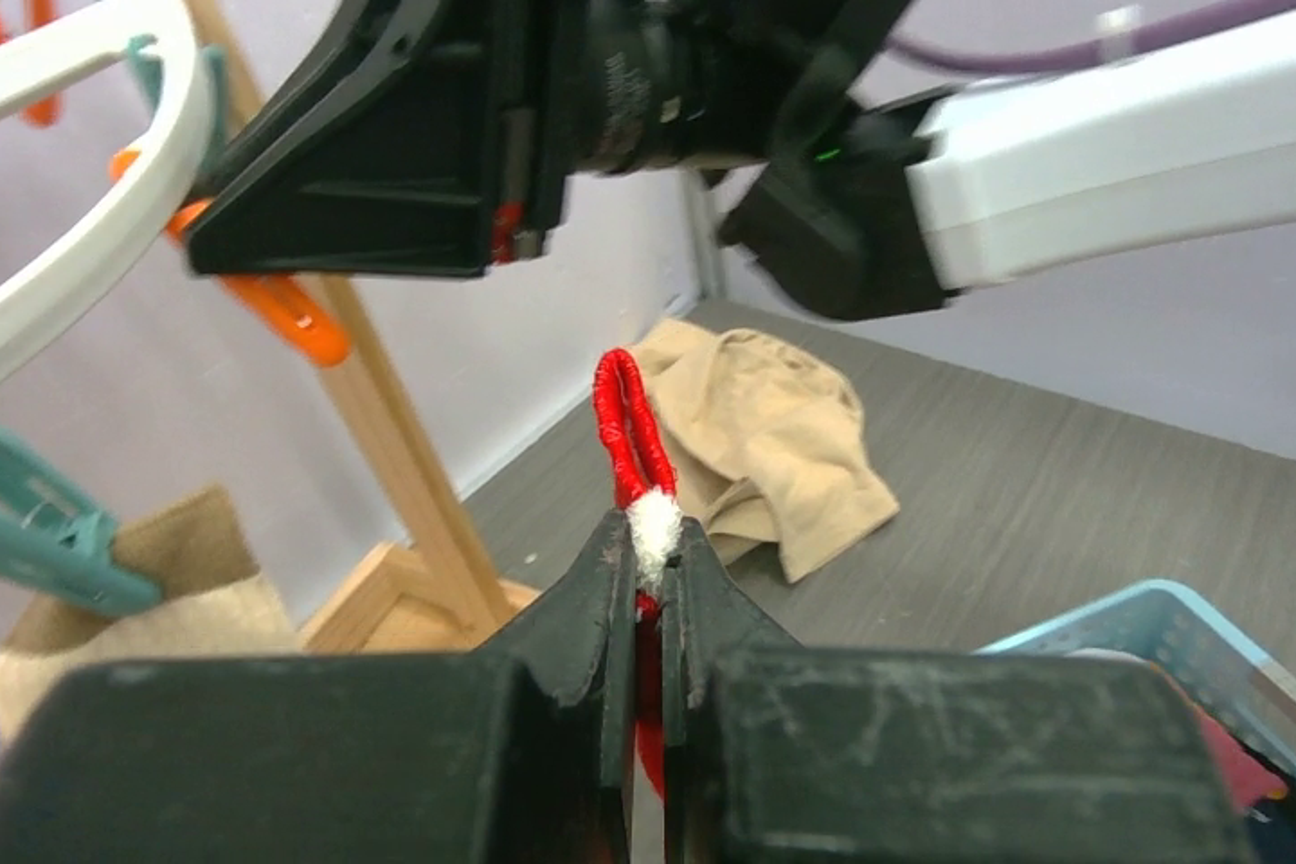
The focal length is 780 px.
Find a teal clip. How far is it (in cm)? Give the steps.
Pixel: (42, 548)
Edge pixels: (16, 582), (58, 474)
Size in the image = √((58 - 16)² + (582 - 474)²) = 116 px
True size ≈ 2.6 cm
Depth = focal length · true size / size in the image = 780 · 2.6 / 116 = 17.5 cm
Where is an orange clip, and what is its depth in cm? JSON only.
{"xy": [270, 296], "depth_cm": 22.6}
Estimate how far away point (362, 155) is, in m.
0.214
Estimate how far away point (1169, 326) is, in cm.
62.1
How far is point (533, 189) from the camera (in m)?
0.233
